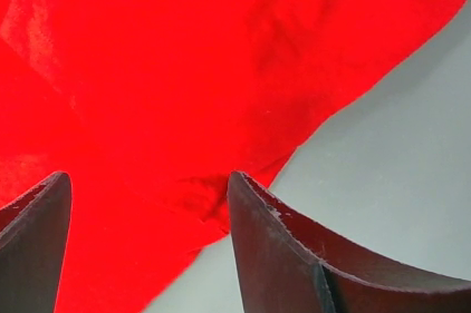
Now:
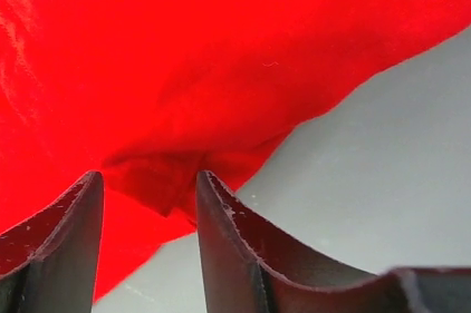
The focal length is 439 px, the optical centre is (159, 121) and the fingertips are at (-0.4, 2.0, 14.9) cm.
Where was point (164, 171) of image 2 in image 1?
[199, 190]
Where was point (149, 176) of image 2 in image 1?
[192, 194]
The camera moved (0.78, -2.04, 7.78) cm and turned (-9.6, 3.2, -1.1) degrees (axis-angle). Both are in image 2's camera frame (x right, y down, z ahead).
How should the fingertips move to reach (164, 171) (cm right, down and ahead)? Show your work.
In image 1: (199, 190)
Lens distortion: small
Without the rotation = (199, 190) rotated by (9.6, -3.2, 1.1) degrees = (173, 116)
Shift in y = 116 - 171 = -55 px
Pixels from centre = 116 - 121 = -5 px
Depth = (focal length × move down - pixels from centre × move ahead) / shift = (439 × (-2.04) - (-5) × 7.78) / (-55) = (-895.56 - (-38.9)) / (-55) = -856.66 / (-55) = 15.6 cm
Right of the camera = (x - centre x) × depth / focal length = (164 - 159) × 15.6 / 439 = 0.2 cm
Down from the camera = (y - centre y) × depth / focal length = (171 - 121) × 15.6 / 439 = 1.8 cm
From the fingertips = (right, down, depth) - fingertips = (0.2, 1.8, 15.6) - (-0.4, 2.0, 14.9) = (0.6, -0.2, 0.7) cm
Would the fingertips close on that exact spot? maybe
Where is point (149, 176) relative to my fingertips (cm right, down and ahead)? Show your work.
In image 1: (192, 194)
Lens distortion: small
Without the rotation = (192, 194) rotated by (9.6, -3.2, 1.1) degrees = (166, 120)
Shift in y = 120 - 176 = -56 px
Pixels from centre = 120 - 121 = -1 px
Depth = (focal length × move down - pixels from centre × move ahead) / shift = (439 × (-2.04) - (-1) × 7.78) / (-56) = (-895.56 - (-7.78)) / (-56) = -887.78 / (-56) = 15.9 cm
Right of the camera = (x - centre x) × depth / focal length = (149 - 159) × 15.9 / 439 = -0.4 cm
Down from the camera = (y - centre y) × depth / focal length = (176 - 121) × 15.9 / 439 = 2.0 cm
From the fingertips = (right, down, depth) - fingertips = (-0.4, 2.0, 15.9) - (-0.4, 2.0, 14.9) = (0.0, 0.0, 1.0) cm
Would the fingertips close on that exact spot? maybe
